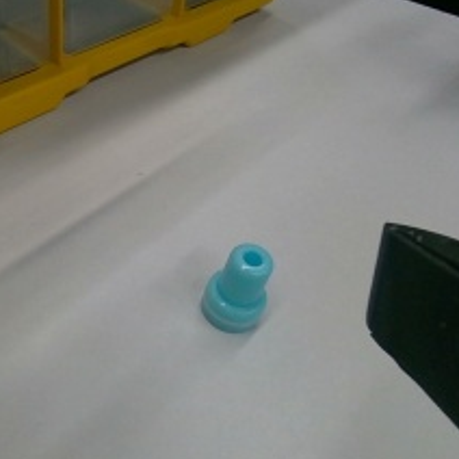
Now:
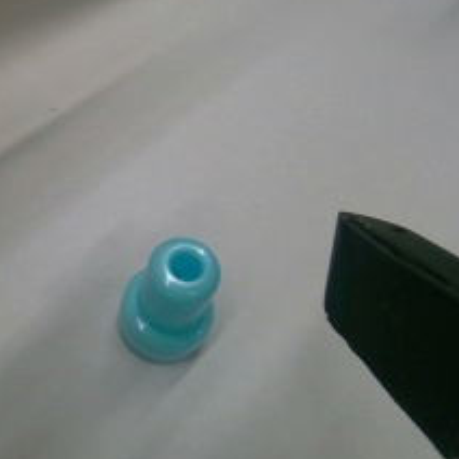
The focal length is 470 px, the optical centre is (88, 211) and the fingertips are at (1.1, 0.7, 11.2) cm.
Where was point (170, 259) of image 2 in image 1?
[242, 255]
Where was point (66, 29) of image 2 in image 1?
[144, 118]
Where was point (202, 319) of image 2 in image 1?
[260, 300]
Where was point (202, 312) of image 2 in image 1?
[261, 295]
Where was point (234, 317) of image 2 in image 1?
[280, 306]
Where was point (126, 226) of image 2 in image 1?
[200, 249]
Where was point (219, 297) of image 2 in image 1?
[270, 289]
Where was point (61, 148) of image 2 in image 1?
[149, 199]
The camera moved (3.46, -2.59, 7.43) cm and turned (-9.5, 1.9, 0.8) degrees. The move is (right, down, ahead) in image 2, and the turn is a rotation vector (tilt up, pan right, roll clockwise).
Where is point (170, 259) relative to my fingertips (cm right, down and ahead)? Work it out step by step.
Same point in image 1: (242, 255)
Lens distortion: small
Corrected for the turn = (242, 255) rotated by (9.5, -1.9, -0.8) degrees = (225, 175)
Disparity in y = 175 - 259 = -84 px
Pixels from centre = 175 - 211 = -36 px
Depth = (focal length * move down - pixels from centre * move ahead) / disparity = (470 * (-2.59) - (-36) * 7.43) / (-84) = (-1217.3 - (-267.48)) / (-84) = -949.82 / (-84) = 11.3 cm
Right of the camera = (x - centre x) * depth / focal length = (170 - 88) * 11.3 / 470 = 2.0 cm
Down from the camera = (y - centre y) * depth / focal length = (259 - 211) * 11.3 / 470 = 1.2 cm
Offset = (right, down, depth) - fingertips = (2.0, 1.2, 11.3) - (1.1, 0.7, 11.2) = (0.9, 0.5, 0.1) cm
Between the fingers? yes
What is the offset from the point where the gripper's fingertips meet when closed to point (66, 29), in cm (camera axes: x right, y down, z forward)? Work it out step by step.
Same point in image 1: (144, 118)
Lens distortion: small
Corrected for the turn = (144, 118) rotated by (9.5, -1.9, -0.8) degrees = (129, 33)
Disparity in x = 129 - 66 = 63 px
Pixels from centre = 129 - 88 = 41 px
Depth = (focal length * move right - pixels from centre * move ahead) / disparity = (470 * 3.46 - 41 * 7.43) / 63 = (1626.2 - 304.63) / 63 = 1321.57 / 63 = 21.0 cm
Right of the camera = (x - centre x) * depth / focal length = (66 - 88) * 21.0 / 470 = -1.0 cm
Down from the camera = (y - centre y) * depth / focal length = (29 - 211) * 21.0 / 470 = -8.1 cm
Offset = (right, down, depth) - fingertips = (-1.0, -8.1, 21.0) - (1.1, 0.7, 11.2) = (-2.1, -8.8, 9.8) cm
Between the fingers? no
